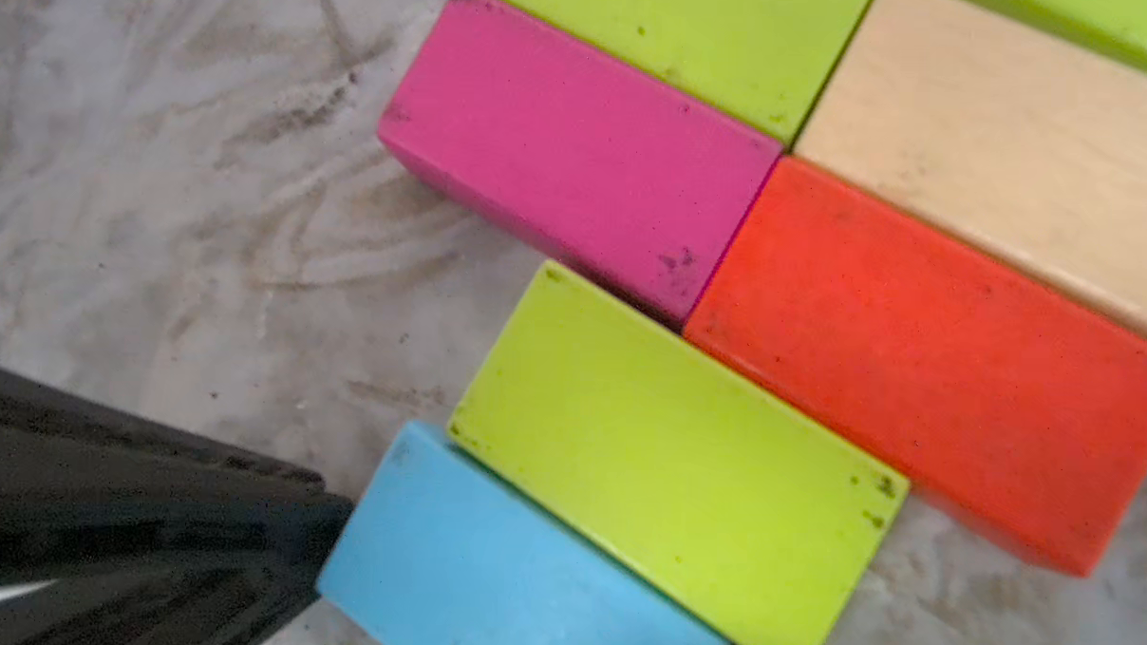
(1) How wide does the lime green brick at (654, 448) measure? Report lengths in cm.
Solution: Close to 2.9cm.
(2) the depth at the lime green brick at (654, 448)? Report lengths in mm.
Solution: Roughly 91mm.
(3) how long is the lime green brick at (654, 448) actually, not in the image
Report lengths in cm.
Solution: Probably 5.9cm.
